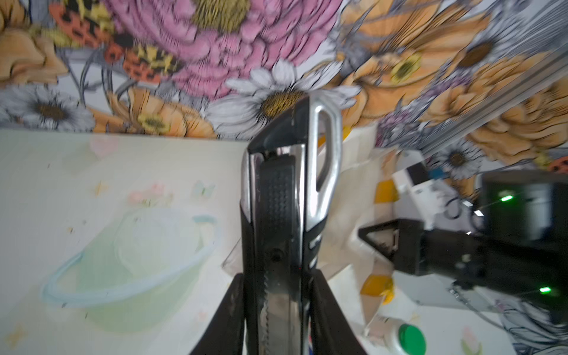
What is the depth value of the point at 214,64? about 33.7 centimeters
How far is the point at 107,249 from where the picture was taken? about 34.7 centimeters
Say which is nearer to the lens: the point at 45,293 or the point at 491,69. the point at 45,293
